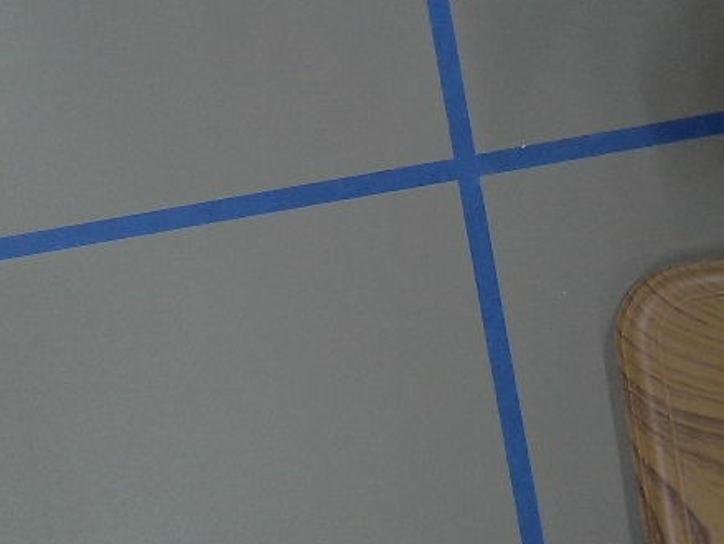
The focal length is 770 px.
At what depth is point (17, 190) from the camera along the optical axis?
1.111 feet

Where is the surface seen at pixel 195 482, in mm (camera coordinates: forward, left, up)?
(347, 76, -96)

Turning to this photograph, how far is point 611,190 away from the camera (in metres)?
0.354

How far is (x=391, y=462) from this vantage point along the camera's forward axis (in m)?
0.352

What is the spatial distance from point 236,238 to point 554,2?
0.180 metres

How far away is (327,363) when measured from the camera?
0.349m

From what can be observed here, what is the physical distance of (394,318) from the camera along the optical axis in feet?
1.149

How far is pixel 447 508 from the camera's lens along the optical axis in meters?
0.354

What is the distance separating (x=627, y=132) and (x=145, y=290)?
0.230 meters

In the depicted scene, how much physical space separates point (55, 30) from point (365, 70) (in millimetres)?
142

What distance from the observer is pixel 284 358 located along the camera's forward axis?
0.348m

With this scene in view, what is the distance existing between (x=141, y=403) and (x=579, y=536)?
20.8cm

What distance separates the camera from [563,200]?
1.158 ft

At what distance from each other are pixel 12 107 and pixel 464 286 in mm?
221

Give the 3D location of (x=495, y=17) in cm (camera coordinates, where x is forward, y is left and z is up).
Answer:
(34.9, -6.0, 11.6)

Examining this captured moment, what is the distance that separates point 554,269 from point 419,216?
0.066m

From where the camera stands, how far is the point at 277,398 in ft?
1.142

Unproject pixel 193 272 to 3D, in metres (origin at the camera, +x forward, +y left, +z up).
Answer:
(0.344, 0.077, 0.000)
